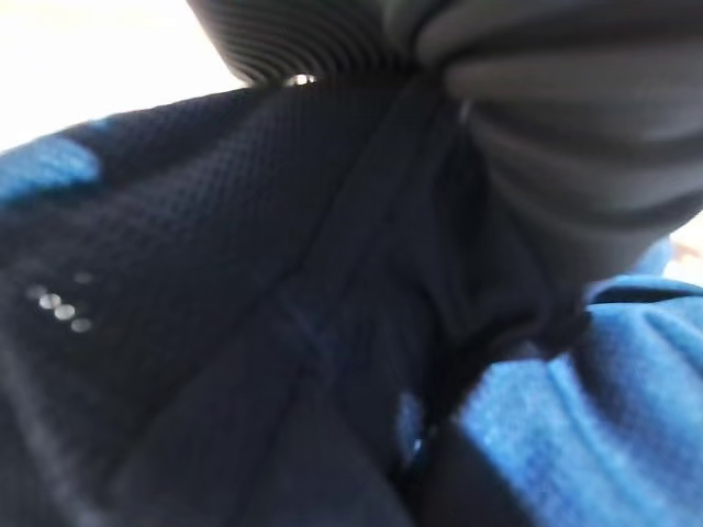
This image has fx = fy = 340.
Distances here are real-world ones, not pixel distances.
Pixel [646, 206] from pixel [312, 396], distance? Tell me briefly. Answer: The distance of pixel [646, 206] from pixel [312, 396] is about 6.7 cm.
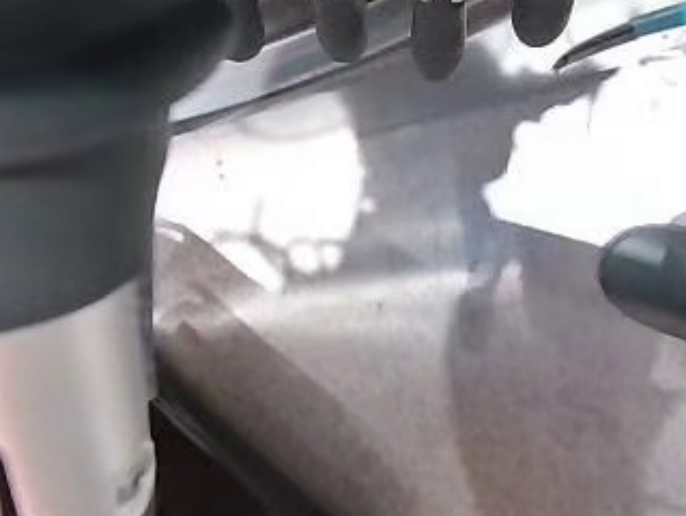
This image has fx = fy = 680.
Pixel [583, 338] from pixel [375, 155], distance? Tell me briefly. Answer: The distance of pixel [583, 338] from pixel [375, 155] is about 23.2 cm.
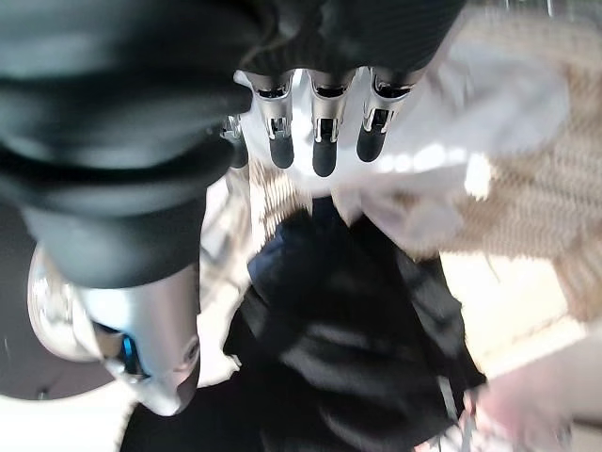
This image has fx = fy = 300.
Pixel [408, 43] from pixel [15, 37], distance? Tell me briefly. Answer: The distance of pixel [408, 43] from pixel [15, 37] is about 7.1 cm.
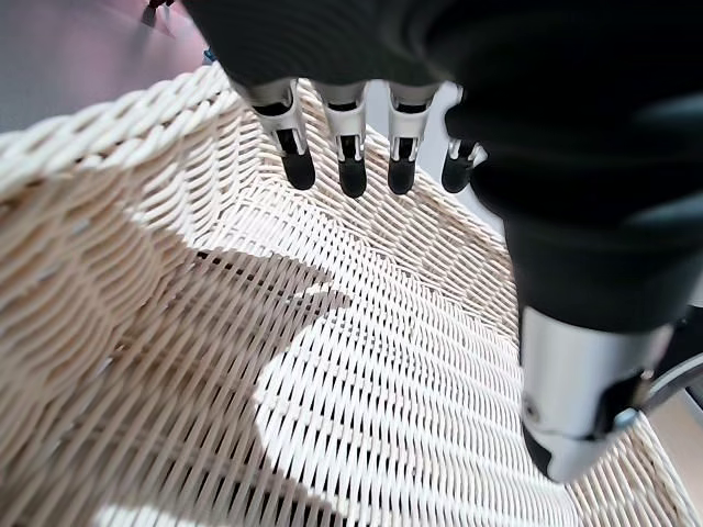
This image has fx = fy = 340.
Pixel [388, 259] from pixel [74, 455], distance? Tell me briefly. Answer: The distance of pixel [388, 259] from pixel [74, 455] is about 21.4 cm.
